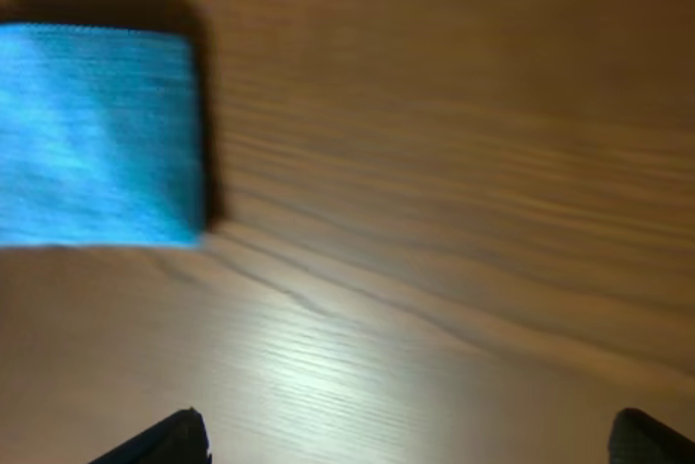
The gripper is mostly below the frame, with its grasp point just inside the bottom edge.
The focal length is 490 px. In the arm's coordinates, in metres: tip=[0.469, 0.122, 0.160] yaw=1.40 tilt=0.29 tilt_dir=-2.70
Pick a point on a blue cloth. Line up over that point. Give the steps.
Blue cloth: at (62, 118)
Going straight down, the gripper lands at: (457, 274)
Offset right in the picture ≈ -0.196 m
Offset up in the picture ≈ 0.080 m
Picture right, in the arm's axes = (cos(yaw), sin(yaw)) = (cos(1.40), sin(1.40)) = (0.170, 0.985)
Picture up, in the arm's axes = (-sin(yaw), cos(yaw)) = (-0.985, 0.170)
Move = offset right · picture right + offset up · picture up = -0.196 · (0.170, 0.985) + 0.080 · (-0.985, 0.170) = (-0.112, -0.179) m
Goal = tip + move = (0.469, 0.122) + (-0.112, -0.179) = (0.357, -0.057) m
Length of the move = √((-0.112)² + (-0.179)²) = 0.211 m
Lined up already (within 0.02 m)? 0.211 ≥ 0.02, so no
